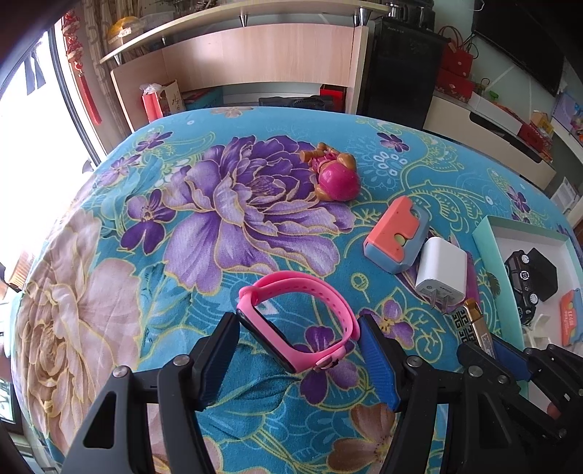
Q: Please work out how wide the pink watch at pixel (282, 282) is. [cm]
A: 6.1
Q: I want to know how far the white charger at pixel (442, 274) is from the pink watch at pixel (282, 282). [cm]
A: 11.7
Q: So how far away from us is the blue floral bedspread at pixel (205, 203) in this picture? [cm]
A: 19.7
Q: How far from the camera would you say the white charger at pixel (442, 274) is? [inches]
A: 5.5
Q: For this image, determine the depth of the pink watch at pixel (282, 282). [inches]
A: 4.8
